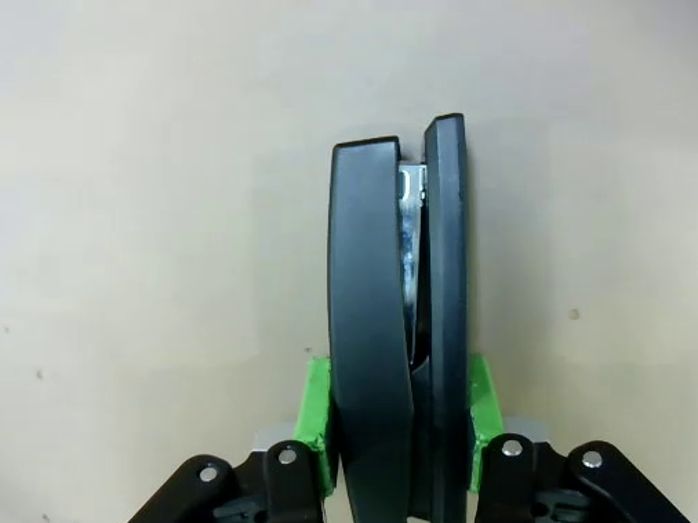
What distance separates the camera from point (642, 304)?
0.14m

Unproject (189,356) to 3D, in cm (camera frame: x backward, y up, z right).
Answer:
(-17.2, -3.4, -5.7)

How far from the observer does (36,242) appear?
7.11 inches

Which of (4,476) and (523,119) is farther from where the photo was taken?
(4,476)

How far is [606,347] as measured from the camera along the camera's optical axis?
0.15 metres

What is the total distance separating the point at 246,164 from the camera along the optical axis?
0.16m

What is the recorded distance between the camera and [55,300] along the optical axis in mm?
181

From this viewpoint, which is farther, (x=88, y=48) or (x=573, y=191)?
(x=88, y=48)

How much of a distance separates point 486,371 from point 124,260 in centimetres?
13.1

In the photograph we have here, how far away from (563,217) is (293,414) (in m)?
0.11

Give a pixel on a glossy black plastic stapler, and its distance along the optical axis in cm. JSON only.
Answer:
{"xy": [371, 336], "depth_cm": 12.6}

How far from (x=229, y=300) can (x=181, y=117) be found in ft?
0.22

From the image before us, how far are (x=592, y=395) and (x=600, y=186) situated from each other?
69 millimetres

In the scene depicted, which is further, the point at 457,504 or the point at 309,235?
the point at 309,235

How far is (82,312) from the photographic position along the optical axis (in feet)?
0.59

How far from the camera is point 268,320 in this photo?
166 mm

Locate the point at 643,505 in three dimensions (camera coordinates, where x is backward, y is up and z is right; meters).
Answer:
(-0.075, -0.046, 0.055)

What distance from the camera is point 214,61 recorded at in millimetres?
162
